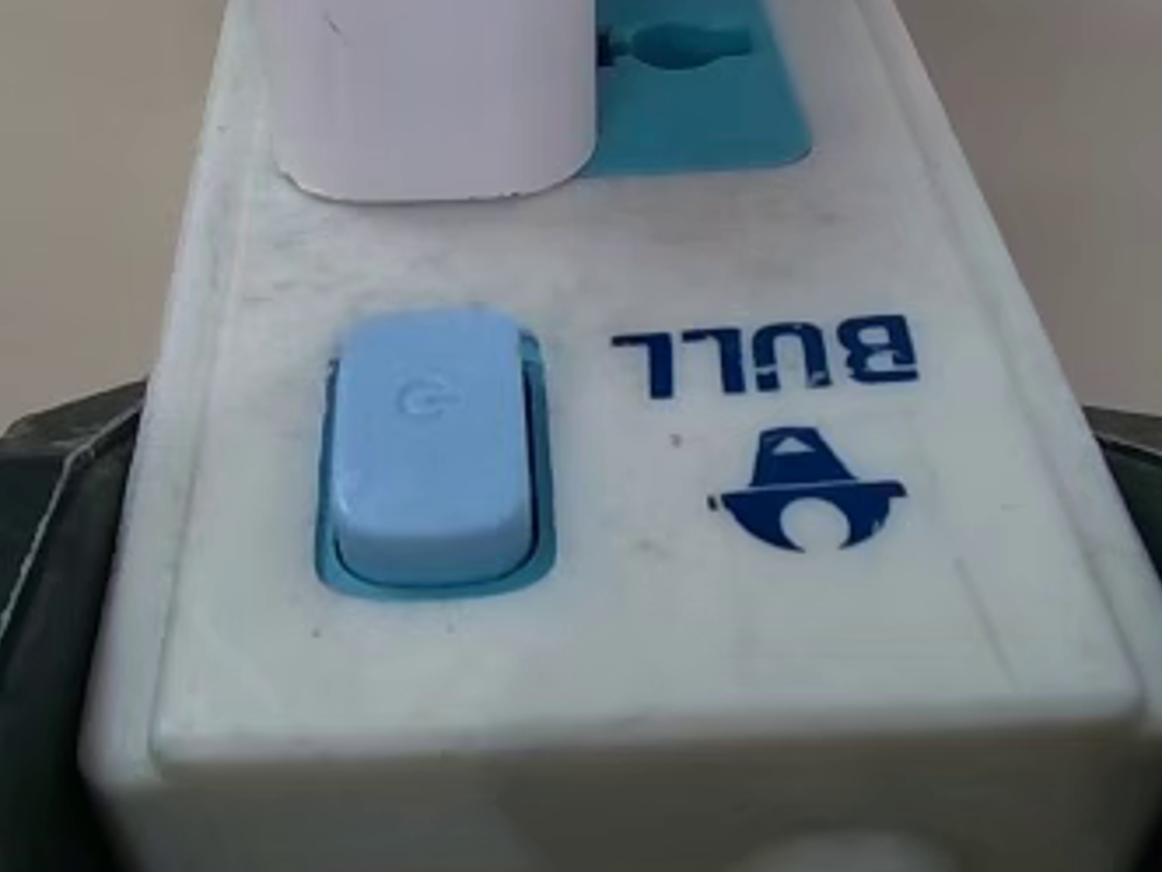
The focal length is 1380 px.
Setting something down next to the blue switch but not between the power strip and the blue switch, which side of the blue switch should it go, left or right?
left

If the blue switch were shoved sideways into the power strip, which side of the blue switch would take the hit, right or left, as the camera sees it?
right

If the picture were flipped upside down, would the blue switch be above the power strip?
no

